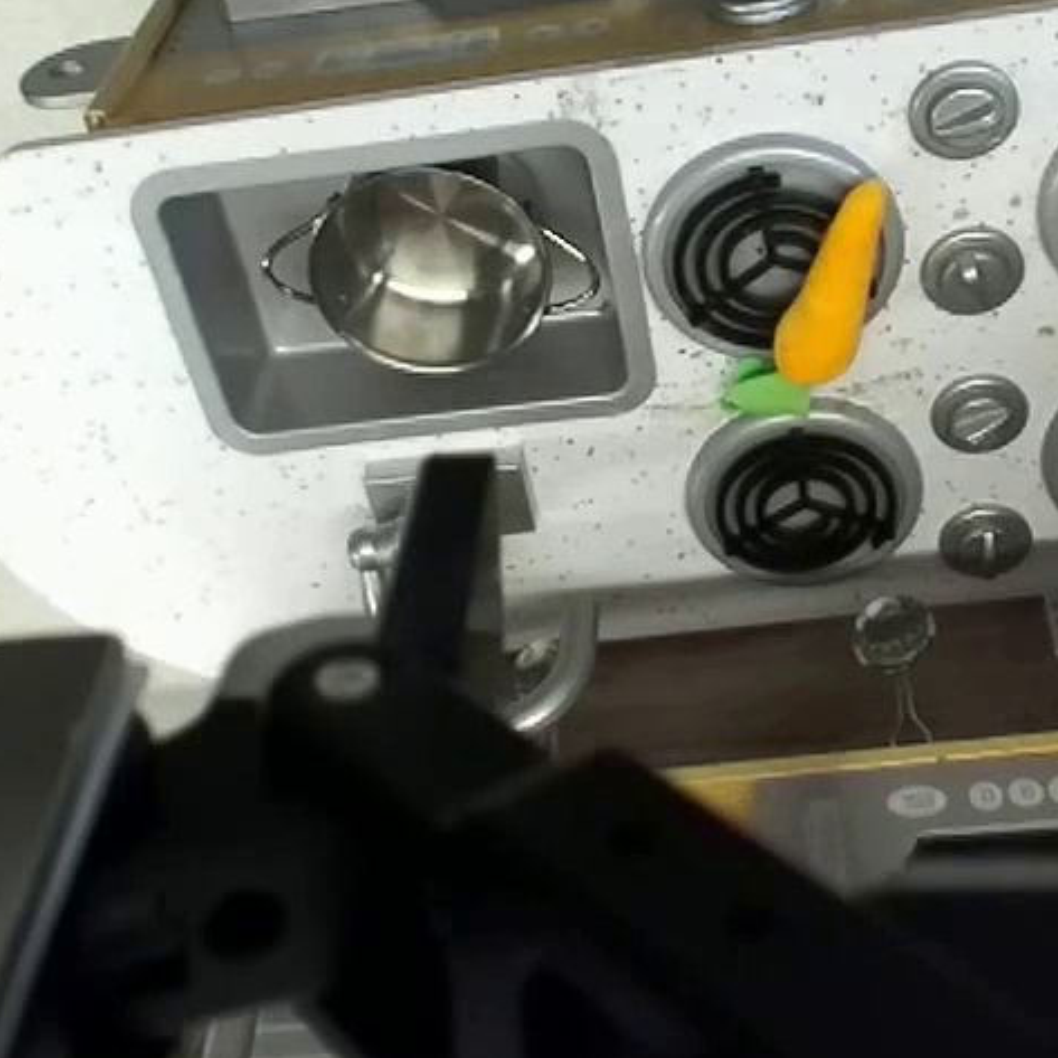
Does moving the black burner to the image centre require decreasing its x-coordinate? Yes
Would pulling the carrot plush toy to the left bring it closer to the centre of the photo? Yes
